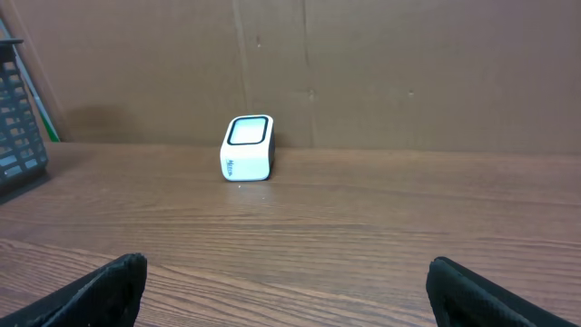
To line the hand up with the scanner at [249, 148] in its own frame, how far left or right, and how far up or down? Left by 0.072 meters and down by 0.124 meters
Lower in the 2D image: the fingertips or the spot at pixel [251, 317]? The spot at pixel [251, 317]
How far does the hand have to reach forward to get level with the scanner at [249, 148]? 0.415 meters
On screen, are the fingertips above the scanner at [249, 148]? No
